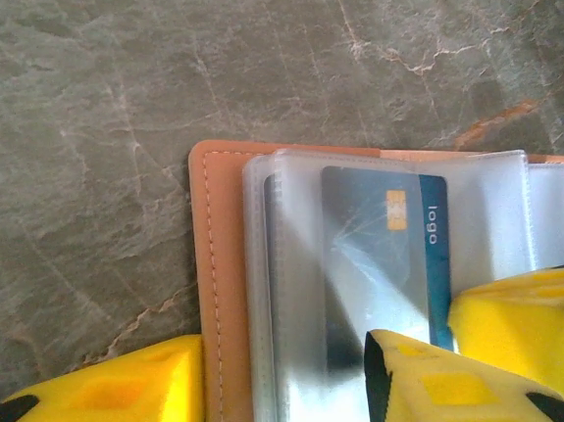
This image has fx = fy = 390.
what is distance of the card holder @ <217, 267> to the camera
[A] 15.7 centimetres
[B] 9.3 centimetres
[B]
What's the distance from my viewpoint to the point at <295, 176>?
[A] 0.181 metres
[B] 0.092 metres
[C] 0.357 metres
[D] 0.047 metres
[B]
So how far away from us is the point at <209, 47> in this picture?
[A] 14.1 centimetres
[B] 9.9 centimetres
[B]
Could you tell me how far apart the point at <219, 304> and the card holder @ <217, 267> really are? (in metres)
0.009 metres
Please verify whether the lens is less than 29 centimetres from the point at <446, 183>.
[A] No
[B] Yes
[B]
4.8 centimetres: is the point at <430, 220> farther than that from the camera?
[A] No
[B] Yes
[B]
